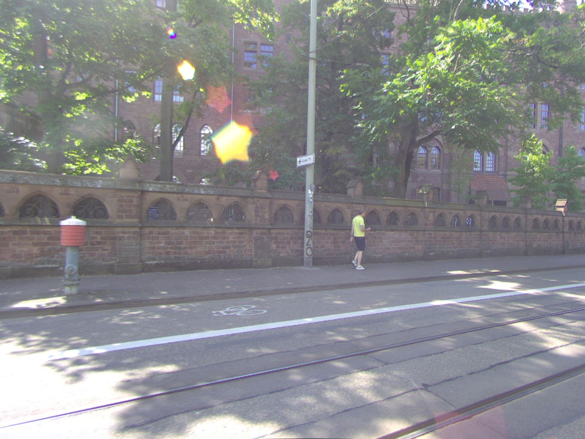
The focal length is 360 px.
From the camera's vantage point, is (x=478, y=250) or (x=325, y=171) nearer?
(x=478, y=250)

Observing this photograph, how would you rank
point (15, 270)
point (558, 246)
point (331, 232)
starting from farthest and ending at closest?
point (558, 246) → point (331, 232) → point (15, 270)

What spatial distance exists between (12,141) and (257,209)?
6541mm

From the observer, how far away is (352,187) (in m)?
12.2

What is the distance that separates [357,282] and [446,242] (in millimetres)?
7314

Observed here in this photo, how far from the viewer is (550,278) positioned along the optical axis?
9.82 meters

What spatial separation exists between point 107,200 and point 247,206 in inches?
139

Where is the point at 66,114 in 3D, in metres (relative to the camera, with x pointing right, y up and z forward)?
(-6.30, 2.82, 10.39)

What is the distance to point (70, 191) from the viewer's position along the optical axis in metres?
8.48

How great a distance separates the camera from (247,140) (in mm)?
13072

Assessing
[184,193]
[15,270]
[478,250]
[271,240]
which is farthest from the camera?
[478,250]

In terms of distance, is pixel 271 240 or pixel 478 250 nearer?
pixel 271 240

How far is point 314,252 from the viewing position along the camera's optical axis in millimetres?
11497

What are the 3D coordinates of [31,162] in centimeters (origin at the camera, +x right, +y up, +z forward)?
(-699, 146, 1001)

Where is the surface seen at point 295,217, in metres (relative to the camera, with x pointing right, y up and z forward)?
(0.09, 0.07, 11.23)

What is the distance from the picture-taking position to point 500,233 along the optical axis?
1630cm

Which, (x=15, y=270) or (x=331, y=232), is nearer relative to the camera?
(x=15, y=270)

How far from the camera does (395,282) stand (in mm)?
8886

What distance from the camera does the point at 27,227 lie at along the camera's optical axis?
8.08 metres

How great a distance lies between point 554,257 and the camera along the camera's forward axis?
596 inches

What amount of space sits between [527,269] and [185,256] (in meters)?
11.4

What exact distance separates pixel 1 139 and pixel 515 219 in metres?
19.9

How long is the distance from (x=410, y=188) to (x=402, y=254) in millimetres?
19399
